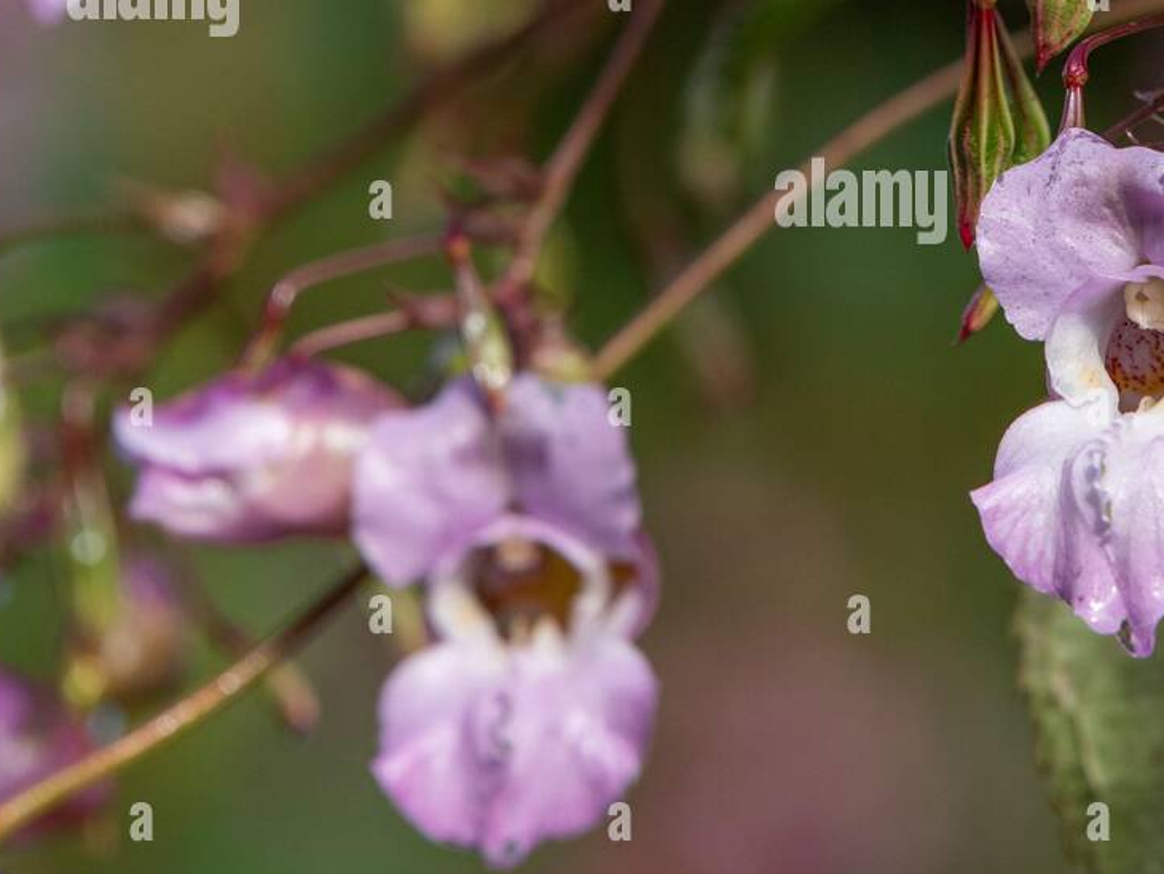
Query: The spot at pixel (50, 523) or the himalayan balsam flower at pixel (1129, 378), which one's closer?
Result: the himalayan balsam flower at pixel (1129, 378)
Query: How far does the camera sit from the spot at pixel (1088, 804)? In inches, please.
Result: approximately 10.0 in
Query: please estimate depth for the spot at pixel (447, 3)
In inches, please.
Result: approximately 13.5 in
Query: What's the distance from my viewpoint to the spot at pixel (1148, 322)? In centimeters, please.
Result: approximately 22.3 cm
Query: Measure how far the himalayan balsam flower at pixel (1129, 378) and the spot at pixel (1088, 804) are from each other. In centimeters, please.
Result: approximately 4.6 cm
